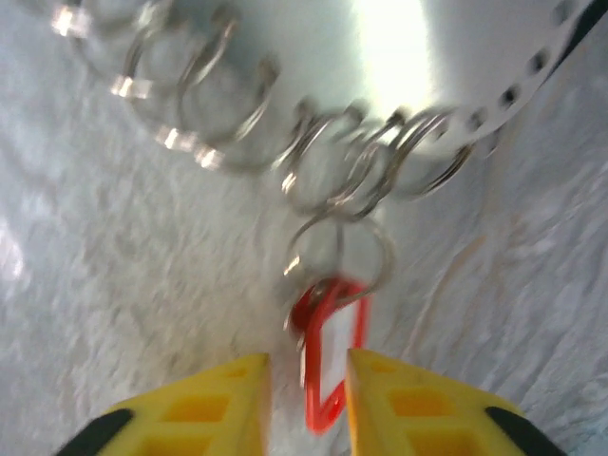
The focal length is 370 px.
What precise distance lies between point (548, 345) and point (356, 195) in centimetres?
11.5

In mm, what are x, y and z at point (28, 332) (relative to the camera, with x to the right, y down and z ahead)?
(-56, 21, 74)

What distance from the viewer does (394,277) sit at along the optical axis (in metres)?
0.10

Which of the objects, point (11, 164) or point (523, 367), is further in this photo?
point (523, 367)

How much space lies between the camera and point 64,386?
0.266 feet

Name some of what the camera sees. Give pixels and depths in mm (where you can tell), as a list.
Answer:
- red plastic key tag [332,361]: 106 mm
- small split ring [337,251]

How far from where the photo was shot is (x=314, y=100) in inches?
2.91

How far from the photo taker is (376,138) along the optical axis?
8.0cm

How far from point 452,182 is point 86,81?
0.269 feet

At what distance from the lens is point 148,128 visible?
0.217 ft

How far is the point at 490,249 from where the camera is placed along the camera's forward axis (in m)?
0.11

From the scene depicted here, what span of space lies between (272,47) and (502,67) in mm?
55

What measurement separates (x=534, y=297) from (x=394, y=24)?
0.343 ft

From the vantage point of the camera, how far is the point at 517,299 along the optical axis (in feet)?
0.41

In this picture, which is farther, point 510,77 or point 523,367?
point 523,367

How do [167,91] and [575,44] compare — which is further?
[575,44]

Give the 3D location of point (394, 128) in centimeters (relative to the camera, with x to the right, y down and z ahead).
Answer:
(2.0, -2.2, 8.2)

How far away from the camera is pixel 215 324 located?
0.09 m
